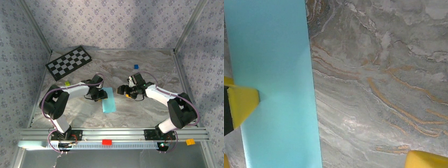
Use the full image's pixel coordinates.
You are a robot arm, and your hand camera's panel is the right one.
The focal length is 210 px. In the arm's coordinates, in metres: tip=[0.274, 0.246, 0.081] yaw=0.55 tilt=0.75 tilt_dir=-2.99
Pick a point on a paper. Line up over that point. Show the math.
Paper: at (274, 93)
Spot straight below the gripper: (380, 120)
Error right in the image ≈ -0.104 m
Error up in the image ≈ 0.006 m
Image right, in the arm's axes = (cos(yaw), sin(yaw)) = (cos(0.55), sin(0.55)) = (0.853, 0.523)
Image up, in the arm's axes = (-sin(yaw), cos(yaw)) = (-0.523, 0.853)
Move = error right × image right + error up × image up = -0.104 × (0.853, 0.523) + 0.006 × (-0.523, 0.853) = (-0.092, -0.049) m
Goal = tip + move = (0.274, 0.246) + (-0.092, -0.049) = (0.182, 0.197) m
Distance to move = √((-0.092)² + (-0.049)²) = 0.104 m
Lined up before moving (within 0.02 m)? 0.104 ≥ 0.02, so no
